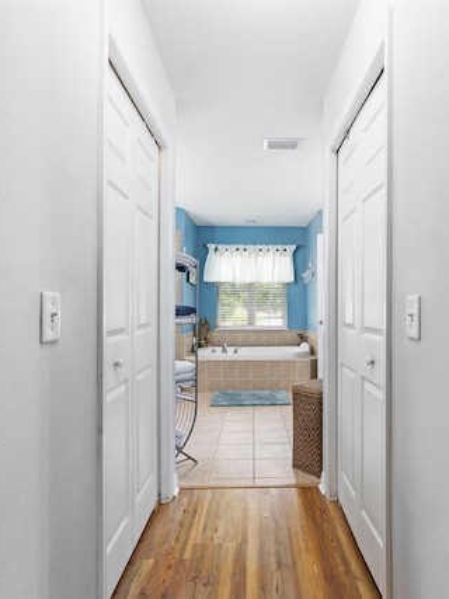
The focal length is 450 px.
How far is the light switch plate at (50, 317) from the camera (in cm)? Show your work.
Edges: (51, 291), (50, 343)
Physical size: about 12.3 cm
Size in pixels = sqrt((51 - 50)^2 + (343 - 291)^2) = 52 px
Depth = focal length * physical size / size in pixels = 450 * 12.3 / 52 = 106.4 cm
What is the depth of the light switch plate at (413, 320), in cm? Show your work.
Edges: (413, 295), (413, 340)
Physical size: about 12.7 cm
Size in pixels = 340 - 295 = 45 px
Depth = focal length * physical size / size in pixels = 450 * 12.7 / 45 = 127.0 cm
